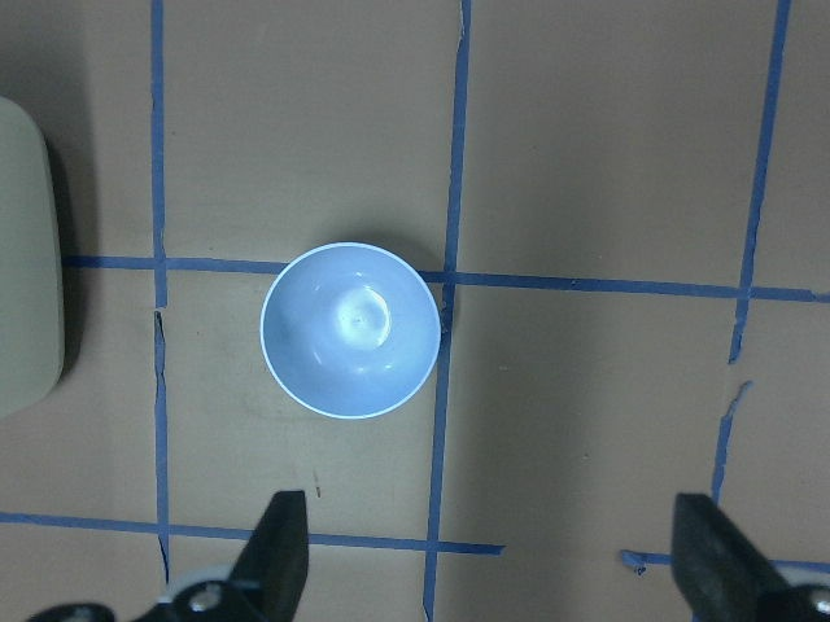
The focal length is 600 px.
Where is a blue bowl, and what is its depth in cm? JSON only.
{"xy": [350, 327], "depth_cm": 49.6}
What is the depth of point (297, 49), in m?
0.472
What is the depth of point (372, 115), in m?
0.478
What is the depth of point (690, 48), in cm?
46.2
